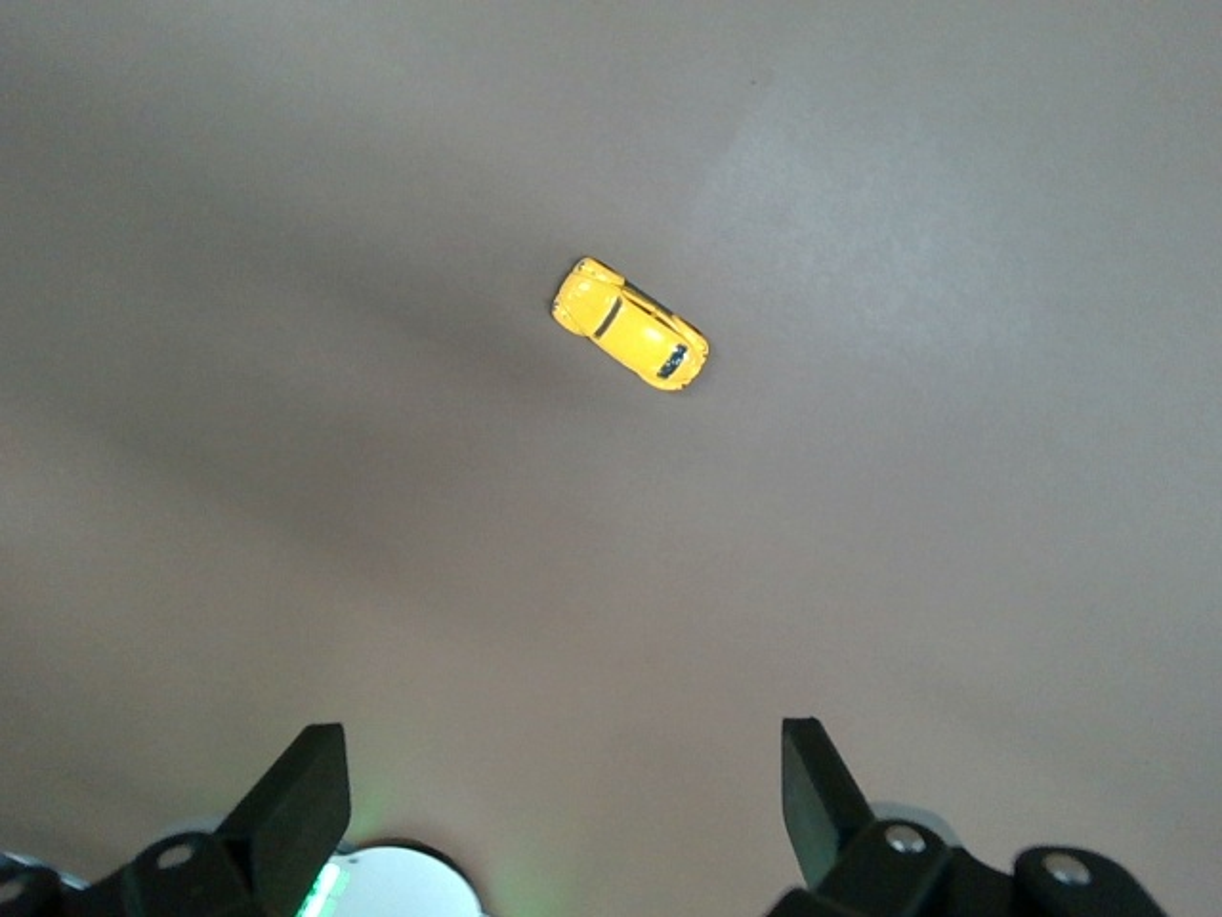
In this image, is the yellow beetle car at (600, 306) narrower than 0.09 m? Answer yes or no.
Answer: yes
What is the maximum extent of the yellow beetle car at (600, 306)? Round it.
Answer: 0.10 m
